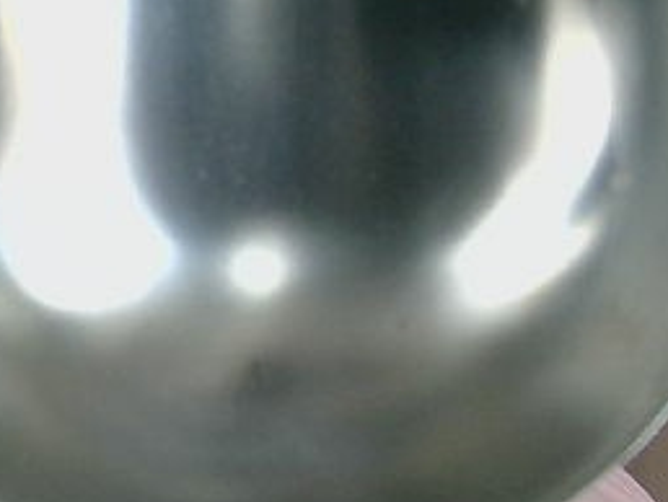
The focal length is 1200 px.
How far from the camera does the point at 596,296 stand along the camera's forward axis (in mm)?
141

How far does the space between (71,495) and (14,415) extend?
0.48 inches

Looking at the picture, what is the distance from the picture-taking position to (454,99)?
0.147 m

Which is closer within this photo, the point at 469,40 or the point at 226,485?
the point at 226,485

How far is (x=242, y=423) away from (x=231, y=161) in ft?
0.107

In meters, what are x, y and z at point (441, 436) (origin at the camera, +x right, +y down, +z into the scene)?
(0.012, 0.021, 0.135)

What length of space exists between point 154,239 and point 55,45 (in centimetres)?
2.7

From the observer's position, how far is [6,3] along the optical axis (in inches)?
5.67

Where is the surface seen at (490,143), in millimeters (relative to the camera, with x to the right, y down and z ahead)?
(18, -12, 147)

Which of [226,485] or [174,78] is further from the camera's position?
[174,78]

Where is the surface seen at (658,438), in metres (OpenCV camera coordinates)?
(0.100, 0.059, 0.390)

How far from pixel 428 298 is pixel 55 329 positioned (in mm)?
44

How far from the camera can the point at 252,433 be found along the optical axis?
133 mm

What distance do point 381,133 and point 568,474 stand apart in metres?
0.045

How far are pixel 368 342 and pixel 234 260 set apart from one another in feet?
0.062

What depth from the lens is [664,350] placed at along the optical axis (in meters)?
0.137

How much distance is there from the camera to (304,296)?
0.144 meters

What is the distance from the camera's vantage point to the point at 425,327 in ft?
0.464

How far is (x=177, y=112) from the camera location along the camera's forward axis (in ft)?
0.482

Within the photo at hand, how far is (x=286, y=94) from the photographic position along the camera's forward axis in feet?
0.483
